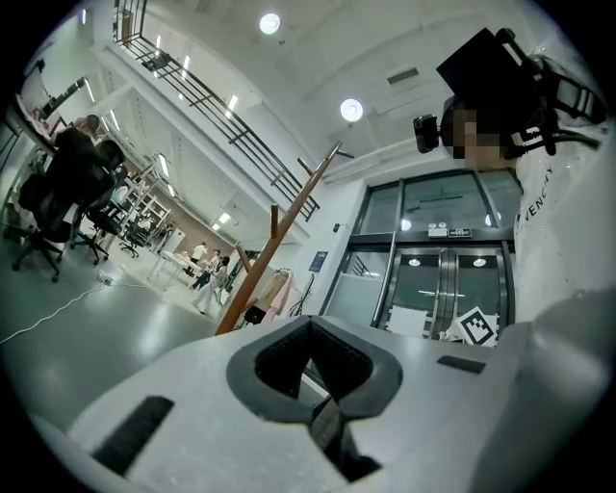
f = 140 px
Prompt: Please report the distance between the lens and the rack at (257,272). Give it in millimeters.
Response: Approx. 366 millimeters.

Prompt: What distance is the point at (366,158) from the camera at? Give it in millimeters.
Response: Approx. 3609 millimeters.

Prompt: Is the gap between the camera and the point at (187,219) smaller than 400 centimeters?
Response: No.

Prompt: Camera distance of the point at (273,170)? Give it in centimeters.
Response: Approx. 348.8 centimeters.

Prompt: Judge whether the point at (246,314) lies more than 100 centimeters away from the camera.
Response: Yes.

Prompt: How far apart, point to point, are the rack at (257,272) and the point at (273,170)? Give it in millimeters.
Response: Approx. 3801 millimeters.

